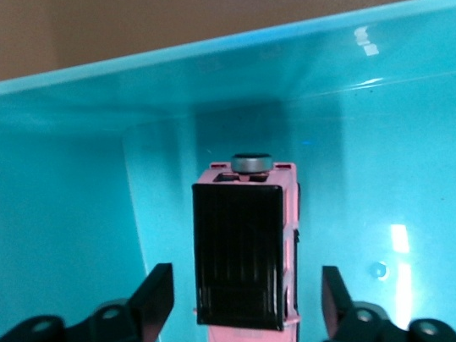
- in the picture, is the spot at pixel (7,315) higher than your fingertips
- no
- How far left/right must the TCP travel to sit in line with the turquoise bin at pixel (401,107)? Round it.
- right by 9 centimeters
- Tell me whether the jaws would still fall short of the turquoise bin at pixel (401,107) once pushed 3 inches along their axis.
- no
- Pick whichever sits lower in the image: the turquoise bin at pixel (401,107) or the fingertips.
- the fingertips
